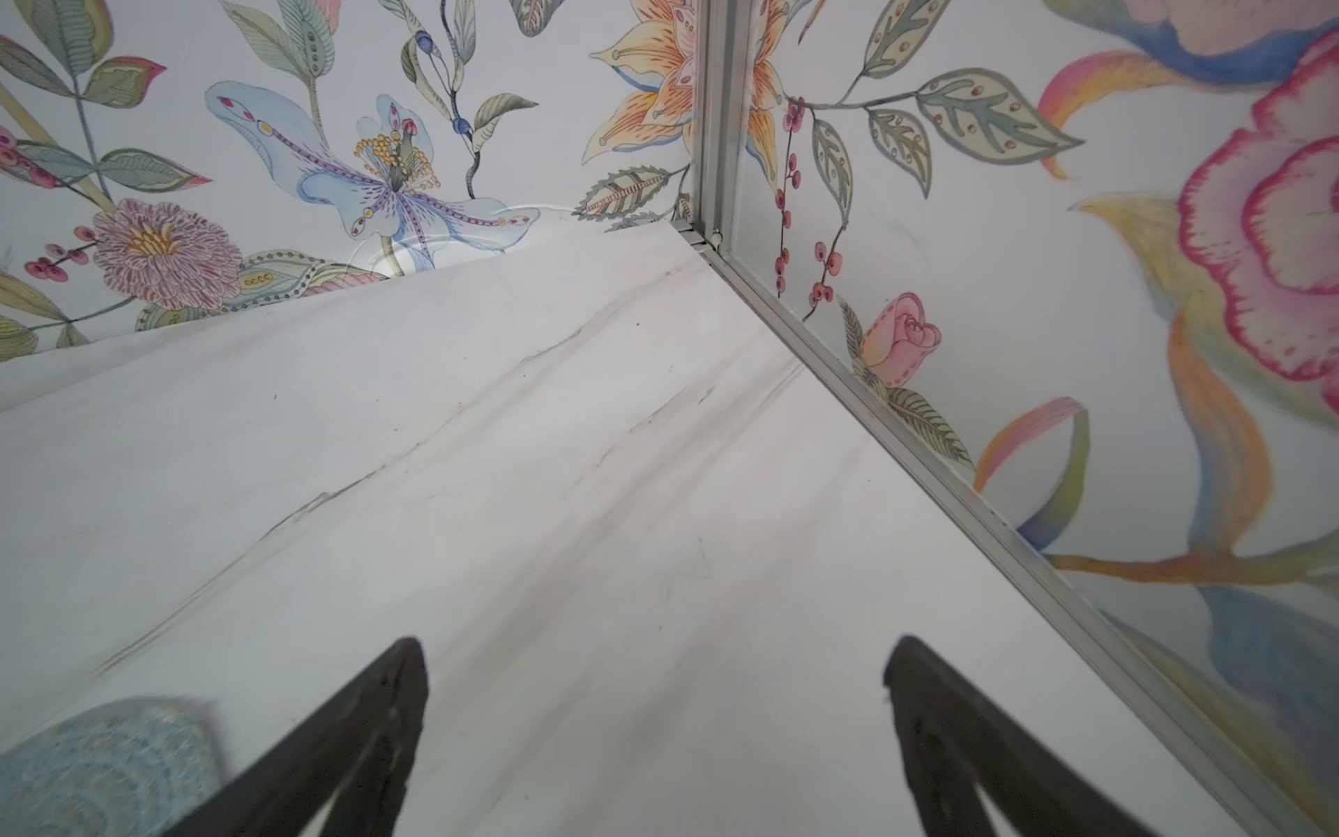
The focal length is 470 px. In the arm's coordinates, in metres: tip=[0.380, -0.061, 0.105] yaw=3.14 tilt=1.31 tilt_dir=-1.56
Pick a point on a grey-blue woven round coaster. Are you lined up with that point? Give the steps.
Grey-blue woven round coaster: at (118, 771)
Spot straight below the gripper: (655, 780)
Offset right in the image ≈ -0.186 m
Offset up in the image ≈ 0.004 m
Image right, in the arm's axes = (cos(yaw), sin(yaw)) = (cos(3.14), sin(3.14)) = (-1.000, 0.002)
Image up, in the arm's axes = (-sin(yaw), cos(yaw)) = (-0.002, -1.000)
Move = offset right × image right + offset up × image up = -0.186 × (-1.000, 0.002) + 0.004 × (-0.002, -1.000) = (0.186, -0.004) m
Target = tip + move = (0.380, -0.061) + (0.186, -0.004) = (0.566, -0.065) m
Distance to move = √(0.186² + (-0.004)²) = 0.186 m
Lined up (within 0.02 m)? 0.186 ≥ 0.02, so no
